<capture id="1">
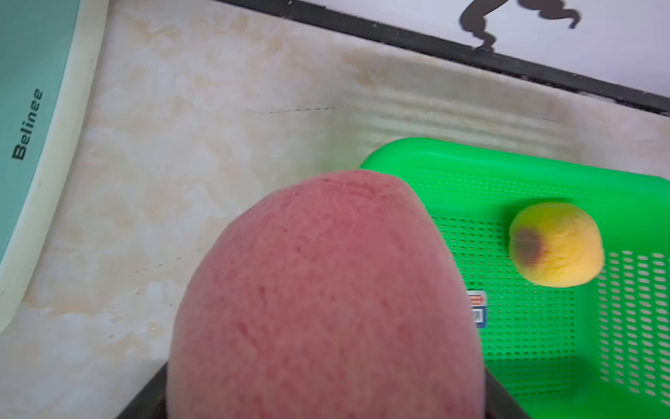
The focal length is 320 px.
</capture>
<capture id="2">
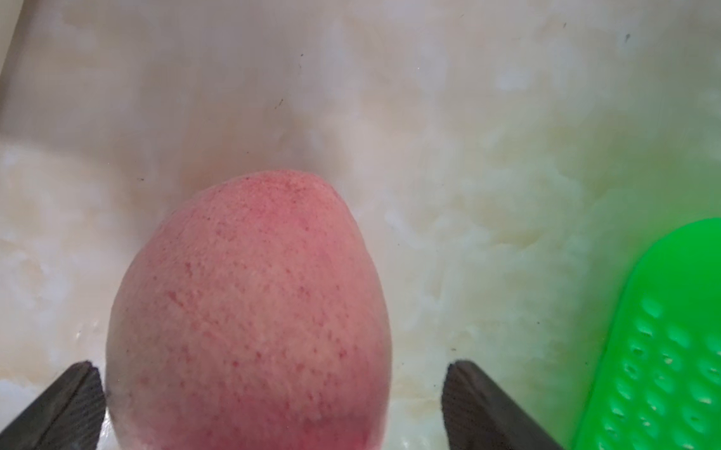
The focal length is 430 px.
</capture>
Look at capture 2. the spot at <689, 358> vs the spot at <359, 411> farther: The spot at <689, 358>.
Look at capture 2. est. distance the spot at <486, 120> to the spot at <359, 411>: 10 cm.
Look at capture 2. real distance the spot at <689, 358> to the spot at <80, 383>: 17 cm.
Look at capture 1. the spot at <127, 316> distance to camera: 25 cm.
